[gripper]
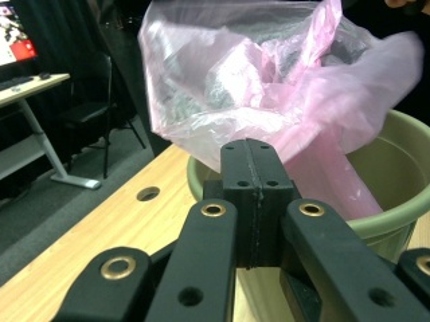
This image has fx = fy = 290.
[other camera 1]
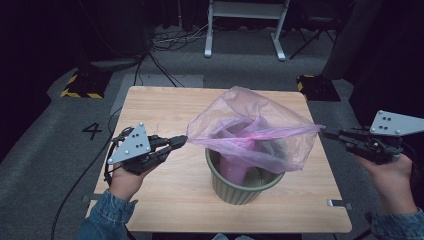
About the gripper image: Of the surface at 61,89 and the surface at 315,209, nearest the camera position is the surface at 315,209.
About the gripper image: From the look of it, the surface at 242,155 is 10.1 centimeters from the camera.
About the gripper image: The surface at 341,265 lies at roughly 5.4 centimeters from the camera.
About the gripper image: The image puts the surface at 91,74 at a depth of 215.2 centimeters.
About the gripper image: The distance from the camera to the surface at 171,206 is 55.9 centimeters.
